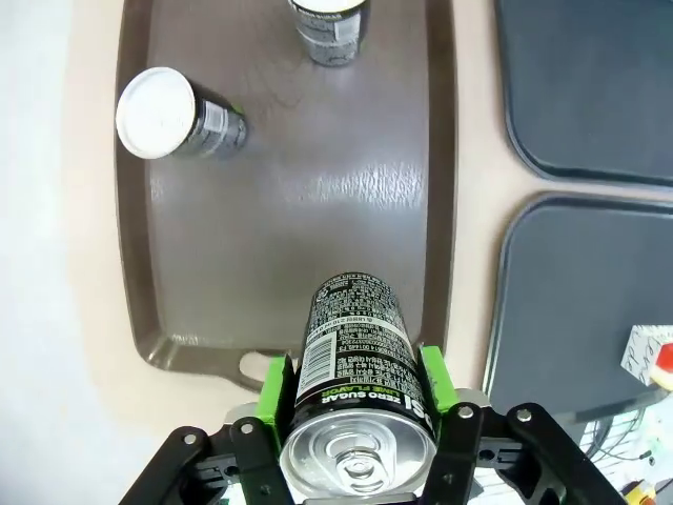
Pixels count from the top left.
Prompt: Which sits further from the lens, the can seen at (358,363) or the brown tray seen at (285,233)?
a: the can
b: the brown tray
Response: b: the brown tray

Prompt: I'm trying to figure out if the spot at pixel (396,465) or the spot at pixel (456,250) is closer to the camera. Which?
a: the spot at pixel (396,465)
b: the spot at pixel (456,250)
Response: a: the spot at pixel (396,465)

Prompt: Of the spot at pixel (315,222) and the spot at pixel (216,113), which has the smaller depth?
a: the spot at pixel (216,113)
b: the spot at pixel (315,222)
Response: a: the spot at pixel (216,113)

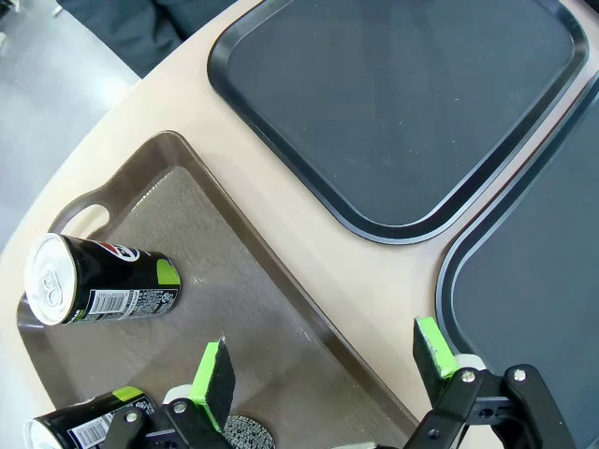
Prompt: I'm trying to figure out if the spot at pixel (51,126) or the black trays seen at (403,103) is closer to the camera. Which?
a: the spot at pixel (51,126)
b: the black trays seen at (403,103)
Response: b: the black trays seen at (403,103)

